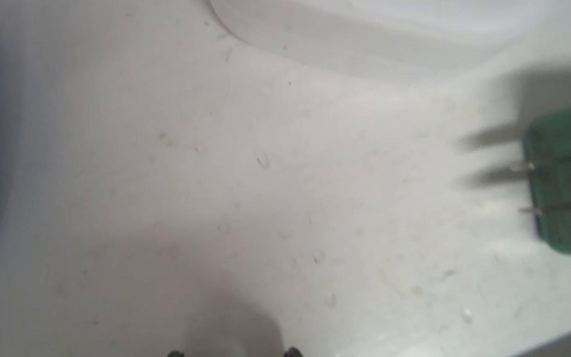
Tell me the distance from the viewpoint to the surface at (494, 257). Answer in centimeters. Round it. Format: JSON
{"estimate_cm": 11}

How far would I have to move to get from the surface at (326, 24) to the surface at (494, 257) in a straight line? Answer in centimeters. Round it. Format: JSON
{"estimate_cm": 9}

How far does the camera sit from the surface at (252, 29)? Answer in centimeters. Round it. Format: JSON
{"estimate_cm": 10}

